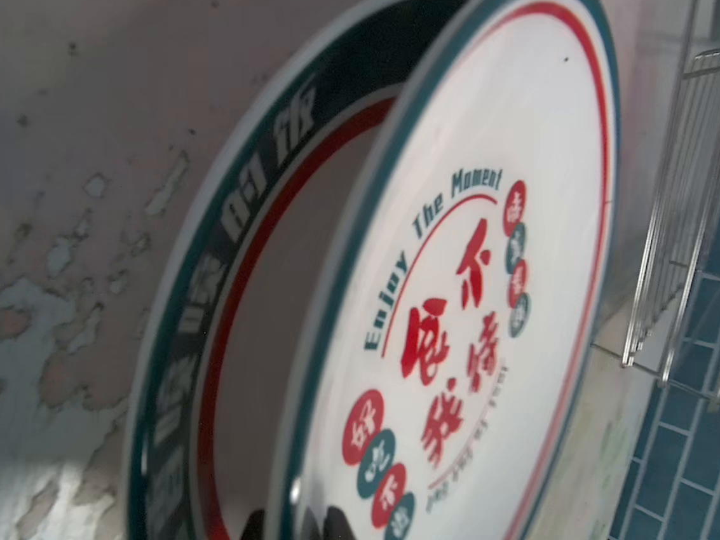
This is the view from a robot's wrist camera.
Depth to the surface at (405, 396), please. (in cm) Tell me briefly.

The camera depth at the surface at (405, 396) is 14.4 cm.

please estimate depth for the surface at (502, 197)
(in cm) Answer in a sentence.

Along the camera's viewing axis, the surface at (502, 197) is 15.7 cm out.

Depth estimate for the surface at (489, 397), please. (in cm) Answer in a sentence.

In this image, the depth of the surface at (489, 397) is roughly 19.0 cm.

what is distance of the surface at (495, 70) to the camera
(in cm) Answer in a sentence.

From the viewpoint of this photo, the surface at (495, 70) is 12.1 cm away.

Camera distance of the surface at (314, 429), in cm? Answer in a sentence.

The picture puts the surface at (314, 429) at a depth of 6.8 cm.

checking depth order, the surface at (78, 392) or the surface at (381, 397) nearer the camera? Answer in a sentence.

Of the surface at (78, 392) and the surface at (381, 397), the one in front from the camera's view is the surface at (78, 392).

